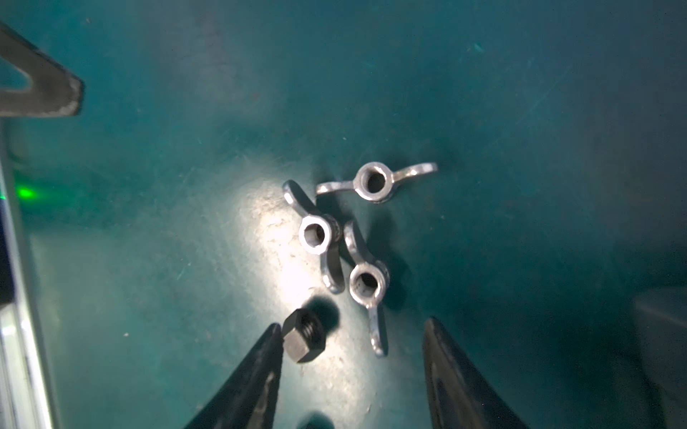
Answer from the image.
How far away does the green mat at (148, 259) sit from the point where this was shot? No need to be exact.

17 centimeters

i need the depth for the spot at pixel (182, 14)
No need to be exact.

17 centimeters

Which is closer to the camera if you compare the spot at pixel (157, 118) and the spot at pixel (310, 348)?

the spot at pixel (310, 348)

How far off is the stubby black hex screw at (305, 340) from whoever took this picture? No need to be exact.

11 centimeters

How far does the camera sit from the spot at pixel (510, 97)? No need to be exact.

11 centimeters

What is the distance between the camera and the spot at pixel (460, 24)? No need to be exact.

12 centimeters

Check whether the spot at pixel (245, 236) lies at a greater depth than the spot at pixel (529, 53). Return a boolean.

true

